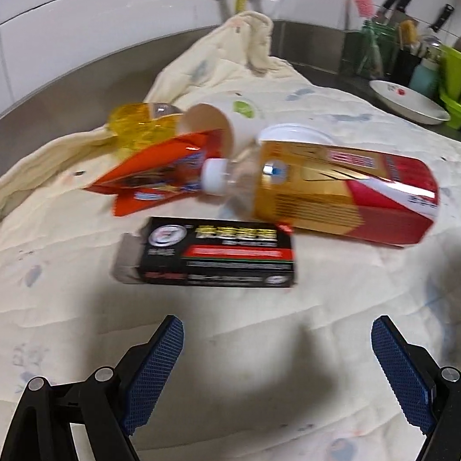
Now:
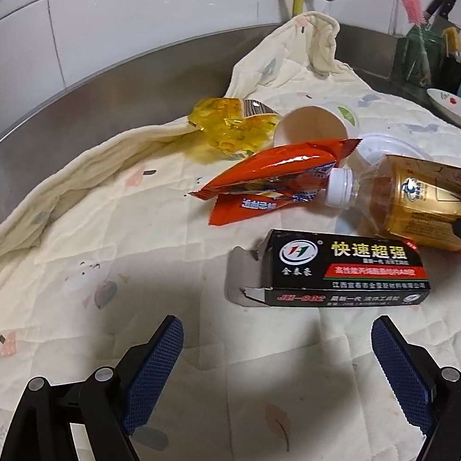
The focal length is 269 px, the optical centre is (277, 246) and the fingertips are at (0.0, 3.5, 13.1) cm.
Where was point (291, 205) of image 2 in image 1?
[182, 195]
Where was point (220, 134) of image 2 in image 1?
[132, 136]
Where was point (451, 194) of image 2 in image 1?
[322, 174]
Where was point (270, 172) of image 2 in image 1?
[147, 166]
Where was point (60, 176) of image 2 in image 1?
[4, 180]
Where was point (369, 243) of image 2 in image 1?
[237, 227]
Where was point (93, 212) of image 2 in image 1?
[34, 208]
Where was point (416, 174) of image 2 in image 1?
[282, 156]
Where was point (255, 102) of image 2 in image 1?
[163, 104]
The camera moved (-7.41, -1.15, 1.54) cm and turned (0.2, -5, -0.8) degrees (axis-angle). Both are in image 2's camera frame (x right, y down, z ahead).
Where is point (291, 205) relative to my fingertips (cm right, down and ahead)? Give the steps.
In image 1: (182, 195)
Lens distortion: small
Without the rotation = (182, 195) rotated by (-0.2, 5, 0.8) degrees = (208, 196)
Shift in x = 208 − 291 = -83 px
Pixels from centre = 208 − 277 = -69 px
Depth = (focal length × move right − pixels from centre × move ahead) / shift = (269 × (-7.41) − (-69) × 1.54) / (-83) = (-1993.29 − (-106.26)) / (-83) = -1887.03 / (-83) = 22.7 cm
Right of the camera = (x − centre x) × depth / focal length = (291 − 277) × 22.7 / 269 = 1.2 cm
Down from the camera = (y − centre y) × depth / focal length = (205 − 246) × 22.7 / 269 = -3.5 cm
Offset = (right, down, depth) − fingertips = (1.2, -3.5, 22.7) − (0.0, 3.5, 13.1) = (1.2, -7.0, 9.6) cm
Between the fingers? no
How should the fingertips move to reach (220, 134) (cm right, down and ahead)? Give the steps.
In image 1: (132, 136)
Lens distortion: too large to triangulate
Estimated depth ≈ 22.4 cm
Right of the camera ≈ -5.1 cm
Down from the camera ≈ -10.1 cm
Offset = (right, down, depth) − fingertips = (-5.1, -10.1, 22.4) − (0.0, 3.5, 13.1) = (-5.1, -13.6, 9.3) cm
Between the fingers? no
